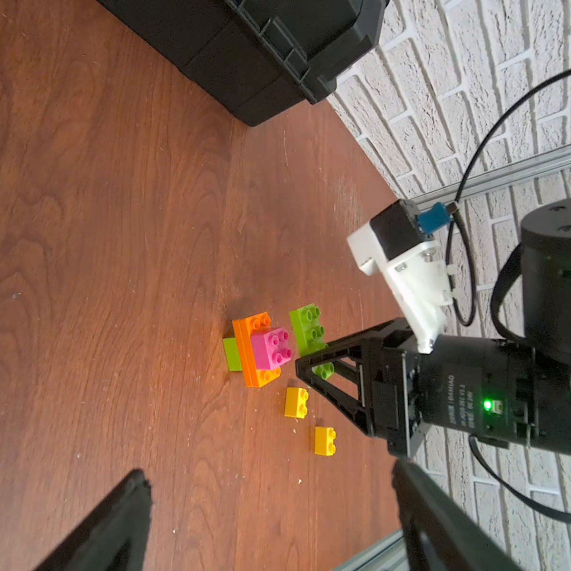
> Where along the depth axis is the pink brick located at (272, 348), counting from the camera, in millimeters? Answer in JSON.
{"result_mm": 304}
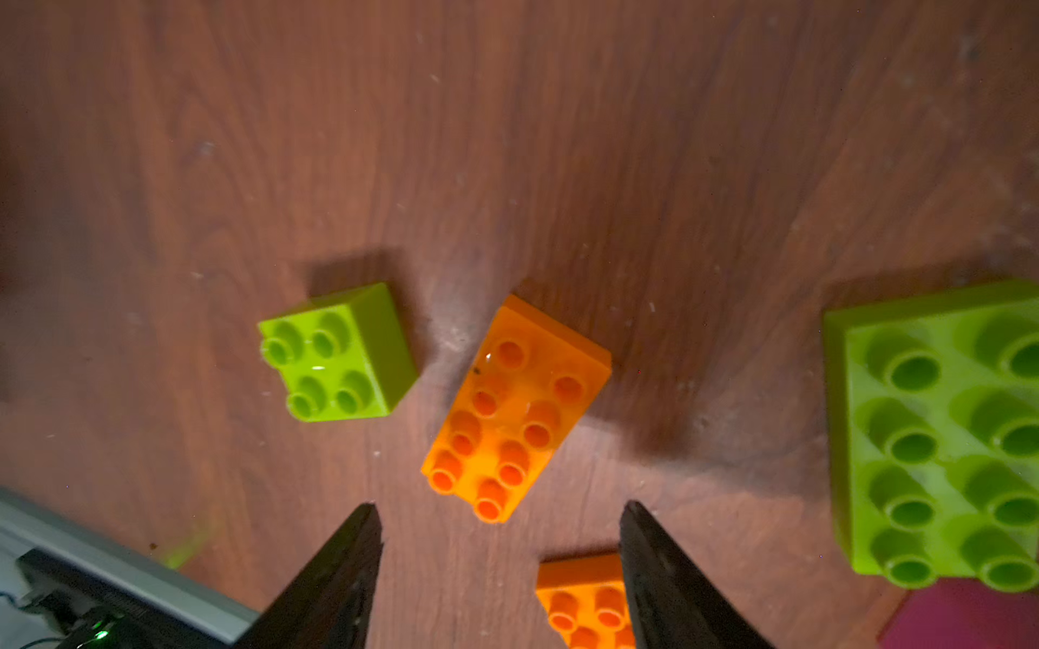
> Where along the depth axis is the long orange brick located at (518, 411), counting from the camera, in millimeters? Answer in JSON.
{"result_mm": 99}
